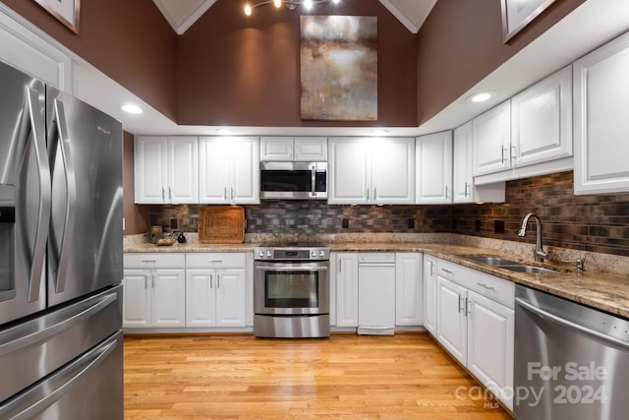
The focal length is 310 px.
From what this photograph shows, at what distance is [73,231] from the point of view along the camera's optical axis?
1231 millimetres

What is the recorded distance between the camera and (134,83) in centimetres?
230

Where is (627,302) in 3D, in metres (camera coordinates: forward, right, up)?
(1.29, 1.31, -0.39)

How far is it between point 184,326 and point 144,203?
142cm

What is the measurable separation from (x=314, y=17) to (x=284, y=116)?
102cm

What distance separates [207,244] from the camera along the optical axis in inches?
141

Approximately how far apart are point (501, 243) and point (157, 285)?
11.3 ft

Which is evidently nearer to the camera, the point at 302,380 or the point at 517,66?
the point at 517,66

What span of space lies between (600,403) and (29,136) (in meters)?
2.45

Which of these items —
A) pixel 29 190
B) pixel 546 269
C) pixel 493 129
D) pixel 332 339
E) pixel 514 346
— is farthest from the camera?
pixel 332 339

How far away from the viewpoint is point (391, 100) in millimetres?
3244

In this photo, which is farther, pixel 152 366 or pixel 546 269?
pixel 152 366

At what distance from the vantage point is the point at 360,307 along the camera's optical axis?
3264mm

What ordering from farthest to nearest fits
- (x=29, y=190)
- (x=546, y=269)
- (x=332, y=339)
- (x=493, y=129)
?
1. (x=332, y=339)
2. (x=493, y=129)
3. (x=546, y=269)
4. (x=29, y=190)

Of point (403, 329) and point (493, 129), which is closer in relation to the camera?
point (493, 129)

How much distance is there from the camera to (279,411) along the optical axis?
203 centimetres

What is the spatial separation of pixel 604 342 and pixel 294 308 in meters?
2.40

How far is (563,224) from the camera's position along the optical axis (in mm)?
2273

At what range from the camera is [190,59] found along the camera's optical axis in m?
3.12

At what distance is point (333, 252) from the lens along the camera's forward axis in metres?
3.26

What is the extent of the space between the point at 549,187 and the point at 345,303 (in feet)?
6.83

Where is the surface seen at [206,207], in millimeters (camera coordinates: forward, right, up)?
(3736, -1300, 36)

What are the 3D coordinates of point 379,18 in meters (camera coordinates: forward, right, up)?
(3.20, 0.68, 1.98)
